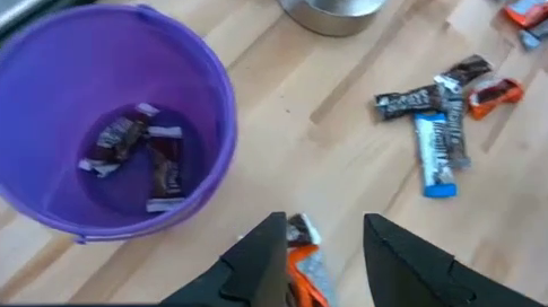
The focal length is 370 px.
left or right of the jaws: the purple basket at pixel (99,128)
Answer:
left
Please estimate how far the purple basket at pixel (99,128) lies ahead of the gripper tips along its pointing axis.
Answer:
around 0.212 m
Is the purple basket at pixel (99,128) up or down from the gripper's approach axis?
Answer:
down
